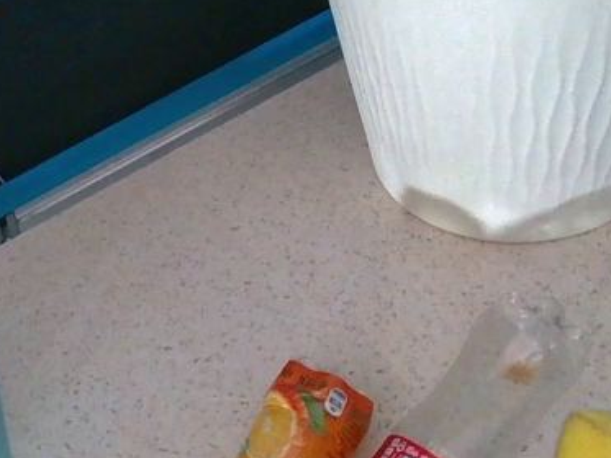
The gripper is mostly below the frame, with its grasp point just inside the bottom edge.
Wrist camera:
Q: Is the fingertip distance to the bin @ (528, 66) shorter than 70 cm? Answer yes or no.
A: yes
